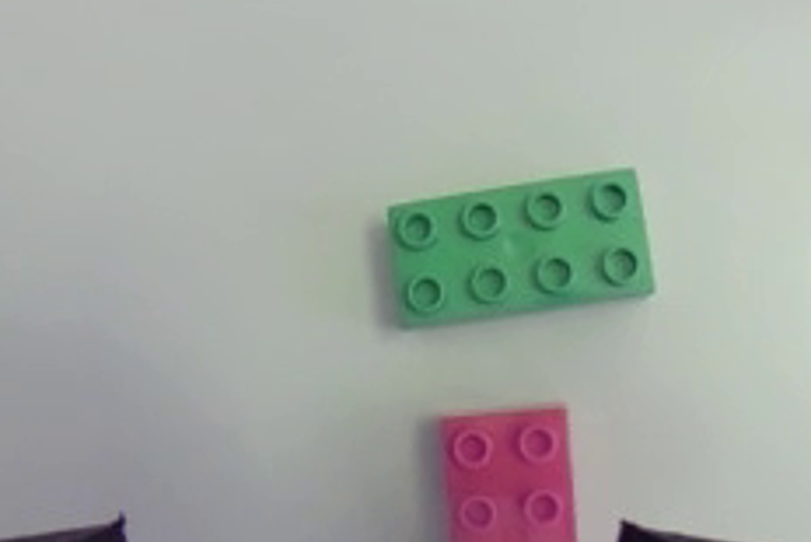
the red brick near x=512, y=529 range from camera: 18.9 cm.
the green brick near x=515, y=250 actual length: 6.3 cm.
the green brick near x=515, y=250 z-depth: 19.1 cm.
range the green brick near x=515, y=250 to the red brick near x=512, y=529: 6.8 cm.
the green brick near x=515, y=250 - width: 3.1 cm.
